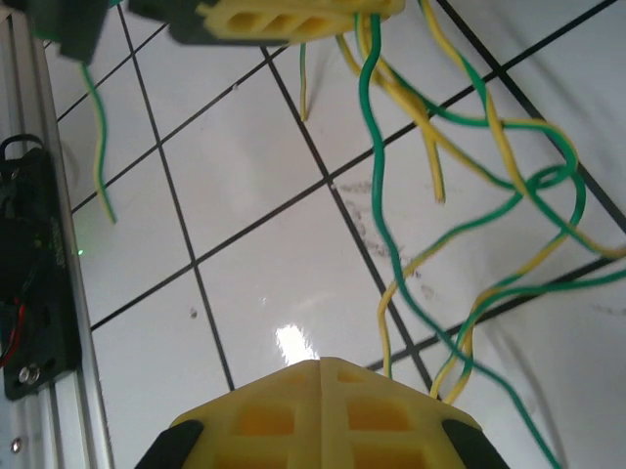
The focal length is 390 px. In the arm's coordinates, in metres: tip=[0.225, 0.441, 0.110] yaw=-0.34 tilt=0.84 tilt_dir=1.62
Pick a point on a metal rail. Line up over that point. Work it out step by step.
Metal rail: pixel (79, 295)
Spot straight below the gripper: (403, 367)
Error right in the image ~ -0.232 m
Error up in the image ~ 0.050 m
Image right, in the arm's axes = (cos(yaw), sin(yaw)) = (cos(-0.34), sin(-0.34)) = (0.943, -0.333)
Image up, in the arm's axes = (-sin(yaw), cos(yaw)) = (0.333, 0.943)
Move = error right * image right + error up * image up = -0.232 * (0.943, -0.333) + 0.050 * (0.333, 0.943) = (-0.202, 0.124) m
New position = tip + move = (0.225, 0.441) + (-0.202, 0.124) = (0.023, 0.565) m
Length of the move = sqrt((-0.202)**2 + 0.124**2) = 0.237 m
Lined up before the move (within 0.02 m)? 0.237 >= 0.02, so no
